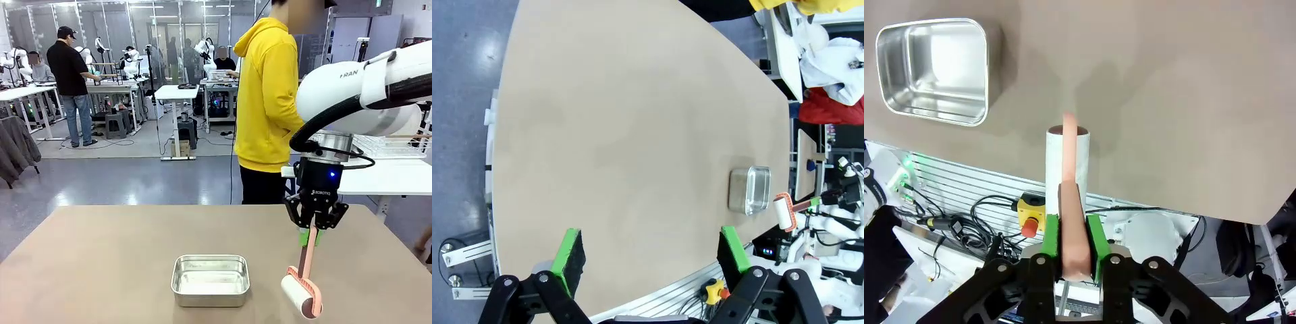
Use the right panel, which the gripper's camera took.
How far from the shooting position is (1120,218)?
2.010ft

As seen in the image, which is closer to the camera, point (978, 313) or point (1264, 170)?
point (978, 313)

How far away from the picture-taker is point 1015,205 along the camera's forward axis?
623mm

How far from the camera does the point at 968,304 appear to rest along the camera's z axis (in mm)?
75

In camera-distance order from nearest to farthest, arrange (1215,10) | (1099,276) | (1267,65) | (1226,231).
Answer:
(1099,276), (1215,10), (1267,65), (1226,231)

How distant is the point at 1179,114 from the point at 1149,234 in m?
0.355

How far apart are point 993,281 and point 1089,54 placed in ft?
0.812

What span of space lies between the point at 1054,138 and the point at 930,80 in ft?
0.783

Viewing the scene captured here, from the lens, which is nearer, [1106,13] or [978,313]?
[978,313]

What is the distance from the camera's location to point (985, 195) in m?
0.657

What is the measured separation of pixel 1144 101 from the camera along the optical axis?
0.283 metres

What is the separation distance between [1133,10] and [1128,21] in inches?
0.60

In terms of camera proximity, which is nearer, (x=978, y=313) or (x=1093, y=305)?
(x=978, y=313)

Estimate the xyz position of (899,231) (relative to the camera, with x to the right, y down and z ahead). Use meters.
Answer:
(-0.822, 0.297, 0.861)

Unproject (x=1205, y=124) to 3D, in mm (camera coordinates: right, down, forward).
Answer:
(163, -54, 287)

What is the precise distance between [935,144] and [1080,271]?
373mm

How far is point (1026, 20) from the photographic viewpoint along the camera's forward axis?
0.241 metres

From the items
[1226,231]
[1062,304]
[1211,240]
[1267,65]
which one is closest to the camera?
[1267,65]

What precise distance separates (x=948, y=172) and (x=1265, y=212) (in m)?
0.772

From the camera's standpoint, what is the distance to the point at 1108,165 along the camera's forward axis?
0.349 meters

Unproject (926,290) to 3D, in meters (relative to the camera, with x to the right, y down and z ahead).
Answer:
(-0.642, 0.517, 0.777)

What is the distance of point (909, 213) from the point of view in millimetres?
767

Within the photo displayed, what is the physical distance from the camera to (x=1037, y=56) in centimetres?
26.7
